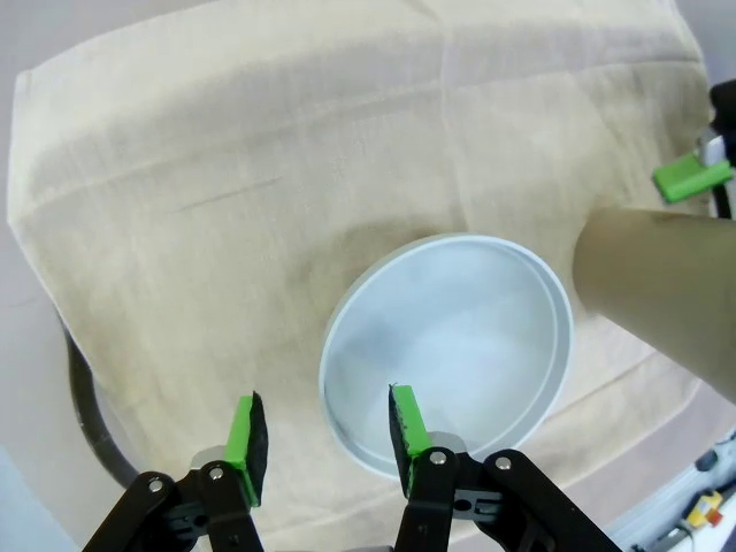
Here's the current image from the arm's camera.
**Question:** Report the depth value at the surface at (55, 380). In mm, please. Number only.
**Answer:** 191

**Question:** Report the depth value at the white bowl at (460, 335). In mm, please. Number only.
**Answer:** 187

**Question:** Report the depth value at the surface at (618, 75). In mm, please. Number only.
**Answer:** 189

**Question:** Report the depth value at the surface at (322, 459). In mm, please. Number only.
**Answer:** 224

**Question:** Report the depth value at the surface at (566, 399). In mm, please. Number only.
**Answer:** 247

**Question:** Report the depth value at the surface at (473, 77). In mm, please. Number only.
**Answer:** 180

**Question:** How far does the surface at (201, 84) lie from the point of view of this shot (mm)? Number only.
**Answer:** 154

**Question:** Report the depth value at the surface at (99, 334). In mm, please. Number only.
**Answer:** 175

